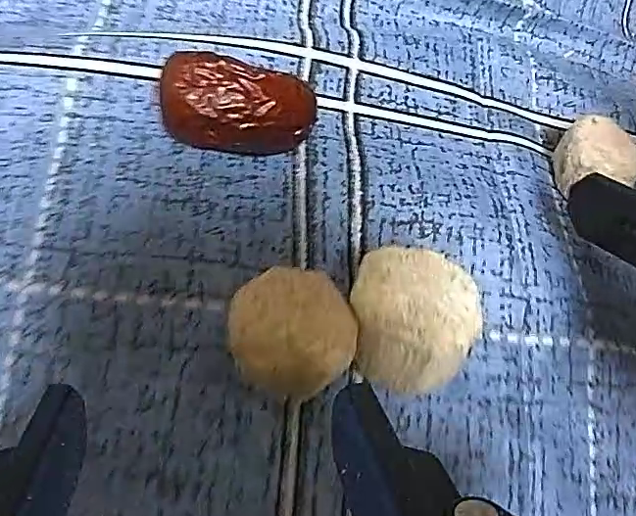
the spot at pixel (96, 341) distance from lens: 13.5 centimetres.
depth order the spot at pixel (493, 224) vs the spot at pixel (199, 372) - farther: The spot at pixel (493, 224).
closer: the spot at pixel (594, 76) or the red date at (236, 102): The red date at (236, 102).
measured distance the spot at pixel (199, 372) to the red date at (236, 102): 6.9 centimetres.
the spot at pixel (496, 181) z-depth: 18.4 centimetres.
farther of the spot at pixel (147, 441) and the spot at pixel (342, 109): The spot at pixel (342, 109).
